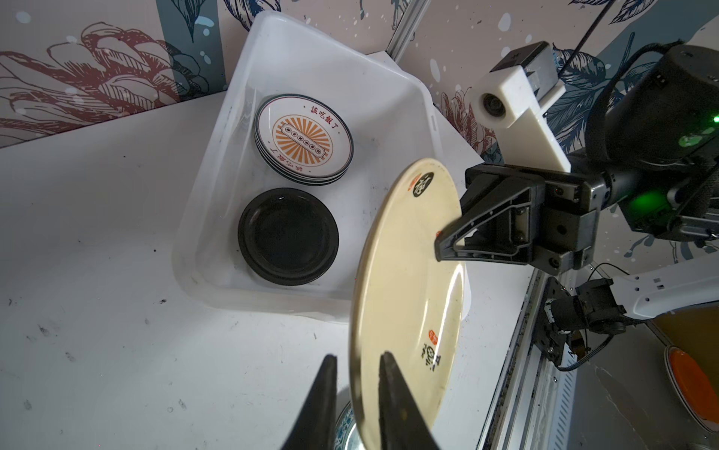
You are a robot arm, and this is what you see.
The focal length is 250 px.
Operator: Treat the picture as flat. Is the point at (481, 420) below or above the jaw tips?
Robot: below
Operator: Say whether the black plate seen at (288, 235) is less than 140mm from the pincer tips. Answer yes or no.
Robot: no
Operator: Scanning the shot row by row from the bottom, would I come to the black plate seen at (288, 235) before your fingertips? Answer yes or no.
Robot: no
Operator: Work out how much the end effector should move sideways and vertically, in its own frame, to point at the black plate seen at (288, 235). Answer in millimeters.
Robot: 103mm to the left, 109mm down
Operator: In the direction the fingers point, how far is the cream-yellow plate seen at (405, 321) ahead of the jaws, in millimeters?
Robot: approx. 59mm
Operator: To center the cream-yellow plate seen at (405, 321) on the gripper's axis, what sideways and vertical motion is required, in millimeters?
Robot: 33mm to the right, 42mm down
